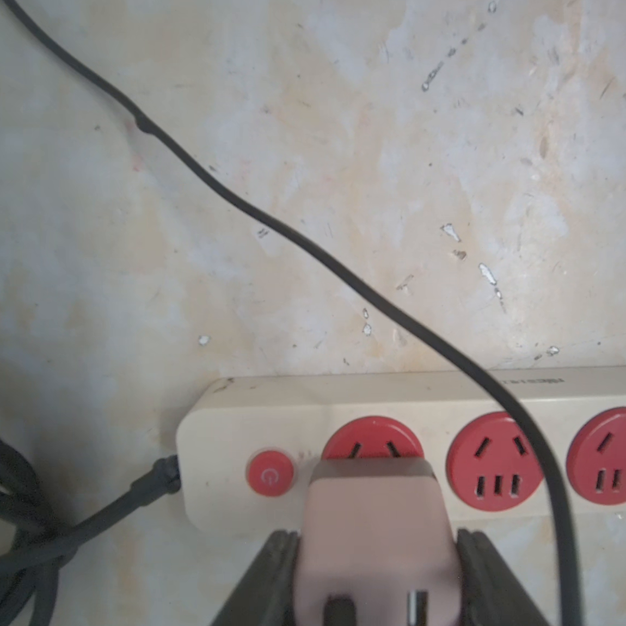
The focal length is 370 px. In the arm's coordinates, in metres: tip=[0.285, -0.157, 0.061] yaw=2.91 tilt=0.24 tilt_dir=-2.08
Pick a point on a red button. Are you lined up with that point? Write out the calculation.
Red button: at (270, 474)
Going straight down, the gripper lands at: (365, 538)
Offset right in the image ≈ -0.028 m
Offset up in the image ≈ 0.003 m
Image right, in the arm's axes = (cos(yaw), sin(yaw)) = (cos(2.91), sin(2.91)) = (-0.973, 0.230)
Image up, in the arm's axes = (-sin(yaw), cos(yaw)) = (-0.230, -0.973)
Move = offset right × image right + offset up × image up = -0.028 × (-0.973, 0.230) + 0.003 × (-0.230, -0.973) = (0.027, -0.009) m
Goal = tip + move = (0.285, -0.157) + (0.027, -0.009) = (0.312, -0.166) m
Distance to move = √(0.027² + (-0.009)²) = 0.028 m
Lined up (within 0.02 m)? 0.028 ≥ 0.02, so no
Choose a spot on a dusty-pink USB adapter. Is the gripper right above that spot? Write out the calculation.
Dusty-pink USB adapter: at (369, 508)
Going straight down, the gripper lands at: (365, 538)
Offset right in the image ≈ 0.001 m
Offset up in the image ≈ 0.012 m
Image right, in the arm's axes = (cos(yaw), sin(yaw)) = (cos(2.91), sin(2.91)) = (-0.973, 0.230)
Image up, in the arm's axes = (-sin(yaw), cos(yaw)) = (-0.230, -0.973)
Move = offset right × image right + offset up × image up = 0.001 × (-0.973, 0.230) + 0.012 × (-0.230, -0.973) = (-0.004, -0.011) m
Goal = tip + move = (0.285, -0.157) + (-0.004, -0.011) = (0.281, -0.168) m
Distance to move = √((-0.004)² + (-0.011)²) = 0.012 m
Lined up (within 0.02 m)? 0.012 < 0.02, so yes
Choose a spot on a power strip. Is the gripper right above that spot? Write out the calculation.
Power strip: at (566, 391)
Going straight down, the gripper lands at: (365, 538)
Offset right in the image ≈ 0.074 m
Offset up in the image ≈ 0.022 m
Image right, in the arm's axes = (cos(yaw), sin(yaw)) = (cos(2.91), sin(2.91)) = (-0.973, 0.230)
Image up, in the arm's axes = (-sin(yaw), cos(yaw)) = (-0.230, -0.973)
Move = offset right × image right + offset up × image up = 0.074 × (-0.973, 0.230) + 0.022 × (-0.230, -0.973) = (-0.077, -0.004) m
Goal = tip + move = (0.285, -0.157) + (-0.077, -0.004) = (0.208, -0.161) m
Distance to move = √((-0.077)² + (-0.004)²) = 0.077 m
Lined up (within 0.02 m)? 0.077 ≥ 0.02, so no
